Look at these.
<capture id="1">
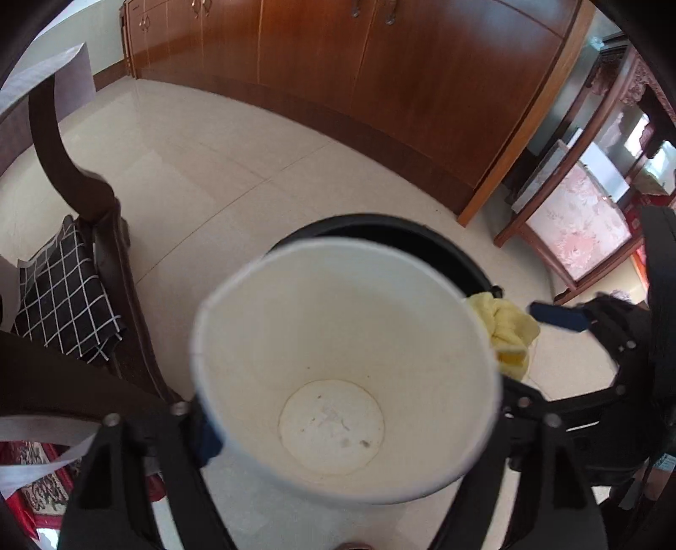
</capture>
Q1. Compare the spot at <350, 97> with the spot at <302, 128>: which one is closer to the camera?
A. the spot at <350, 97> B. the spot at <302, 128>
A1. A.

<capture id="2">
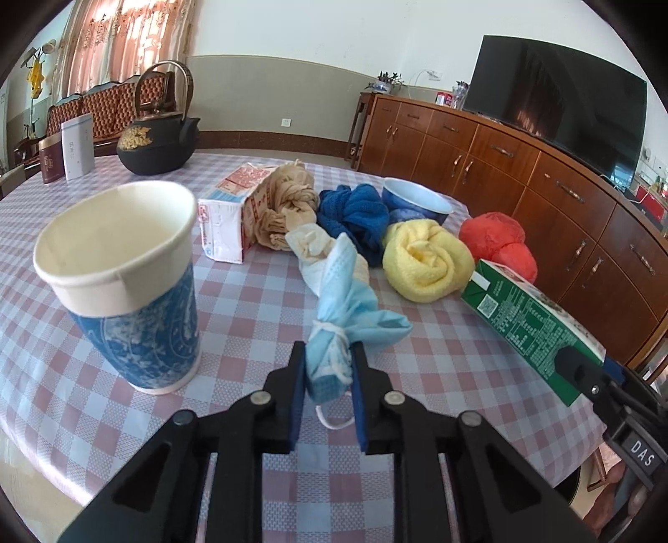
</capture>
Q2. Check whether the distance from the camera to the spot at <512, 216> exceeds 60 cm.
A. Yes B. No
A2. A.

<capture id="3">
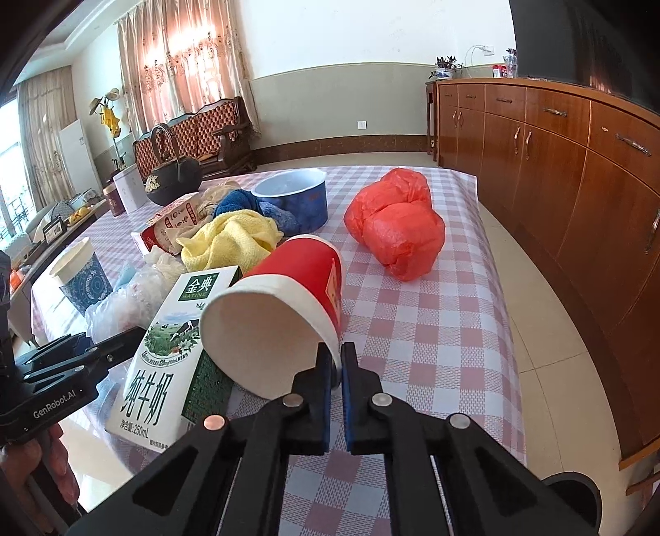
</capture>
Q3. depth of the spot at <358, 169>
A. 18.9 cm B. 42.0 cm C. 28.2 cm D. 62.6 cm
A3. B.

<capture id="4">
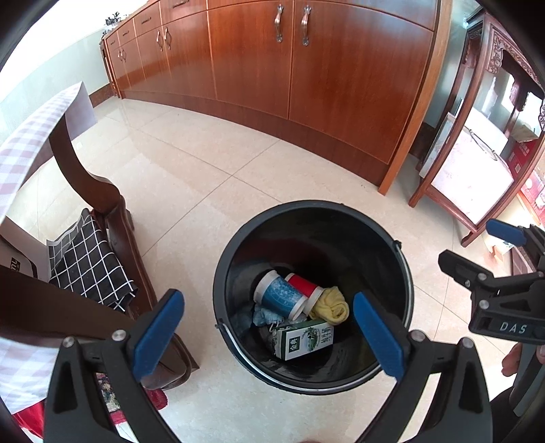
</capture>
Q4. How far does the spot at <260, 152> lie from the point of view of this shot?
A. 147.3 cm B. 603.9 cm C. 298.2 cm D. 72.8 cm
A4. D.

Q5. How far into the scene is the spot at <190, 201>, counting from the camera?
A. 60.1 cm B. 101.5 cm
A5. A.

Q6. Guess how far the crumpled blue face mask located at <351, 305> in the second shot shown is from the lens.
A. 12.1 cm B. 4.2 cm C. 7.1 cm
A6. A.

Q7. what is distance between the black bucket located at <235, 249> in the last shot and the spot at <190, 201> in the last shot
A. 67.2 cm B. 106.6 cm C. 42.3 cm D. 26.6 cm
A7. C.

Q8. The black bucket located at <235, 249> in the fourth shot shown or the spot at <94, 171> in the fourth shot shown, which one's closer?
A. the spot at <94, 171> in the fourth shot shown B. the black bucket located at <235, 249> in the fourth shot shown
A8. B.

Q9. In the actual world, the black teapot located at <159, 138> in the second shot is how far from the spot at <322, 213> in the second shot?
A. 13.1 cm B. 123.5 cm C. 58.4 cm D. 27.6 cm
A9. D.

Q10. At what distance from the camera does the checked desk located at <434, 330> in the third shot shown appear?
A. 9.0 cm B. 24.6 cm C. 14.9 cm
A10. C.

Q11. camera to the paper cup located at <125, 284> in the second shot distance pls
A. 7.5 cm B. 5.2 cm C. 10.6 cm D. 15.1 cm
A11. B.

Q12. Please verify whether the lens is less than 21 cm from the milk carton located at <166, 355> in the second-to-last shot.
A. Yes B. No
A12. A.

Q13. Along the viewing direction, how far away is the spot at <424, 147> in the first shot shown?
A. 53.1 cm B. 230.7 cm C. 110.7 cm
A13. A.

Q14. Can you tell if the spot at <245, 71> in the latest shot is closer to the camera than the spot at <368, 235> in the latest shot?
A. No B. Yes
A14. A.

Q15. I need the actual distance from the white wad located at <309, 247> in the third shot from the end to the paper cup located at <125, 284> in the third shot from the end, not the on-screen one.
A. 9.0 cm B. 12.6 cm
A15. B.

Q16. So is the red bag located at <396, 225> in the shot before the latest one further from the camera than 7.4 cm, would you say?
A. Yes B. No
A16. A.

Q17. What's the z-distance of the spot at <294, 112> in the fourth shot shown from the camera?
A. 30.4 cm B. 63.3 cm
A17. B.

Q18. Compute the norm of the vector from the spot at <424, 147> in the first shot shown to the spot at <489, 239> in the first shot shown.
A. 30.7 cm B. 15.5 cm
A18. A.

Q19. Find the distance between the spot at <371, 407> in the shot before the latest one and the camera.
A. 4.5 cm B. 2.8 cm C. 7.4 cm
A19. C.

